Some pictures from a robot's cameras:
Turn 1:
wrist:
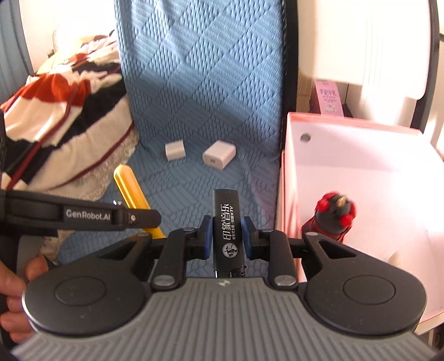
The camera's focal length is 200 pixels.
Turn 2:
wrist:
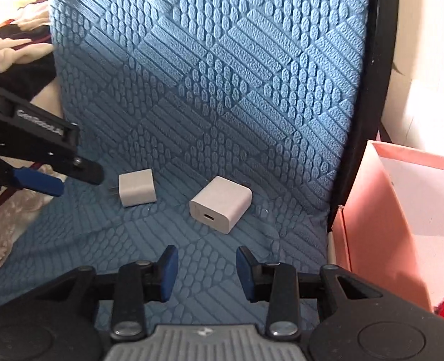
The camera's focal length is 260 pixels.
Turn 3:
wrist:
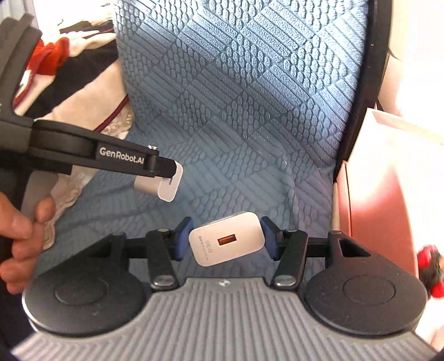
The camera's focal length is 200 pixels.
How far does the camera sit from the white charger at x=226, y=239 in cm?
11.8 cm

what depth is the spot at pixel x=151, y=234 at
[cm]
8.8 cm

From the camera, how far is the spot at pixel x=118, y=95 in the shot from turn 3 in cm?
28.6 cm

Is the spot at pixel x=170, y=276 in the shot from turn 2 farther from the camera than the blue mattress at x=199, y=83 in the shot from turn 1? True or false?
False

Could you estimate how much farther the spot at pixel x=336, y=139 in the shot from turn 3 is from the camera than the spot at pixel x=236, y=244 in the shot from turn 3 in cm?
11.3 cm

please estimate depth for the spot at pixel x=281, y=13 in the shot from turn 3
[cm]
16.2 cm

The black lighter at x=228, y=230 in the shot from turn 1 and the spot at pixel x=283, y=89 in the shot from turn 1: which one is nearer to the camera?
The black lighter at x=228, y=230 in the shot from turn 1

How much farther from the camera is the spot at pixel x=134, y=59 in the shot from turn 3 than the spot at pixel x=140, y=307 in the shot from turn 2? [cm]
18.9 cm

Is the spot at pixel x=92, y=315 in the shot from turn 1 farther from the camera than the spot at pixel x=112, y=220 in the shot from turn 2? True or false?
False

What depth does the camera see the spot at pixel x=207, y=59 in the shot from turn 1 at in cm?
32.6 cm

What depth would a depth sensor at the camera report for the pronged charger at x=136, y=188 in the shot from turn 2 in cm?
28.3 cm

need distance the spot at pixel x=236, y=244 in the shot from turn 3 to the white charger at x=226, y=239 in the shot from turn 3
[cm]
0.7 cm

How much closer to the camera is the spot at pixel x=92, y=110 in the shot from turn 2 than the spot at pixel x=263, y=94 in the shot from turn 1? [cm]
5.4 cm

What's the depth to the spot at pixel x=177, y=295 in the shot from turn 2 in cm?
21.1 cm

